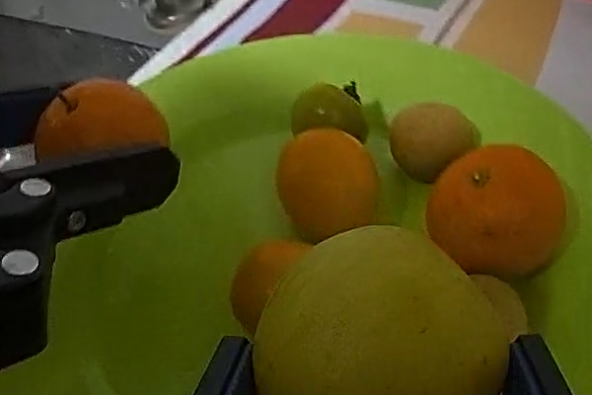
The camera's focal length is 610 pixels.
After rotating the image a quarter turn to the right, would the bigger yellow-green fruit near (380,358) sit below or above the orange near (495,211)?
Above.
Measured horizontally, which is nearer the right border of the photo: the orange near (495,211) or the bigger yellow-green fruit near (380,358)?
The orange.
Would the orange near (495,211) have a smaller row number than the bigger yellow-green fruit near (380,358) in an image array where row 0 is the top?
Yes.
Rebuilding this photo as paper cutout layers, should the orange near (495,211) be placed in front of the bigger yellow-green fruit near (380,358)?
No.
